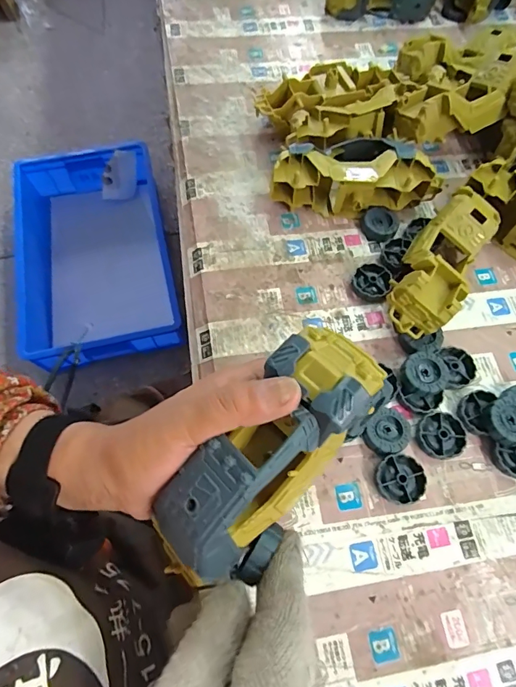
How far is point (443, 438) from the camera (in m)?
0.352
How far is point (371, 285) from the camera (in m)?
0.415
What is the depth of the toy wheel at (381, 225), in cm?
44.7
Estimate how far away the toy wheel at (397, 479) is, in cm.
34.3
